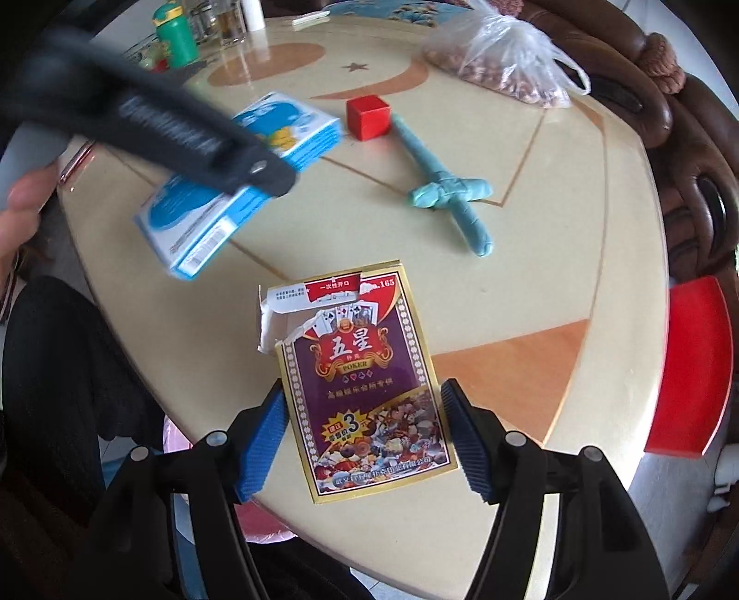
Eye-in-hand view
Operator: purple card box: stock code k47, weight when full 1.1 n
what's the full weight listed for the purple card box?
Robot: 1.1 n
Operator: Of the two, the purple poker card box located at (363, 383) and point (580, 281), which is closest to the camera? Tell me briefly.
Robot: The purple poker card box located at (363, 383), I think.
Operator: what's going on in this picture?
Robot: a gripper is pointed at a torn purple poker card box on a beige table, with a blue and white box, a red cube, a teal cross-shaped item and a plastic bag further back, and another gripper-like tool in a hand on the left.
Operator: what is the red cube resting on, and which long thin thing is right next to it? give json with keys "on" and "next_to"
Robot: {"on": "table", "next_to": "teal cross-shaped item"}
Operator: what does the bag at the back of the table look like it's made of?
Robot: it looks like thin, see-through plastic.
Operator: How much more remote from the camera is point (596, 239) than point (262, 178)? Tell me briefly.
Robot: Roughly 81 mm.
